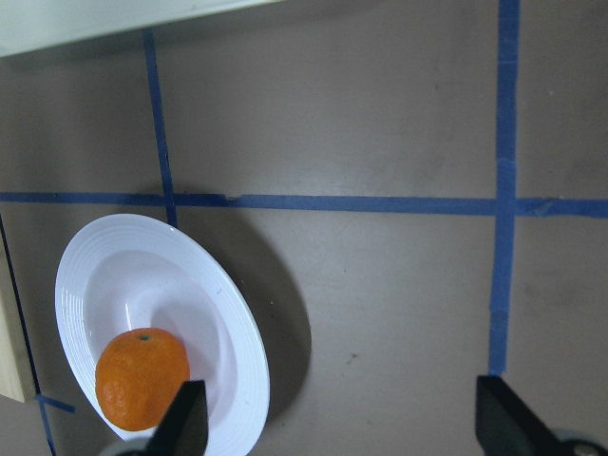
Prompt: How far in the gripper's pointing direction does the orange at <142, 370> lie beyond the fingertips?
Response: around 6.4 in

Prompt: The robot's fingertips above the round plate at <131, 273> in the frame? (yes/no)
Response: no

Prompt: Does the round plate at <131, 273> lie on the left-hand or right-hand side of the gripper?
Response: left

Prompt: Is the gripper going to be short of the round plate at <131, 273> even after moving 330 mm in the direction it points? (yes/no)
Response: no

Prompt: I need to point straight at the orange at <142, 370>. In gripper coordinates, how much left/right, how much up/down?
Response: left by 5.3 in, down by 2.5 in

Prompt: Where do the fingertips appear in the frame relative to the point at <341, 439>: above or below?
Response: above

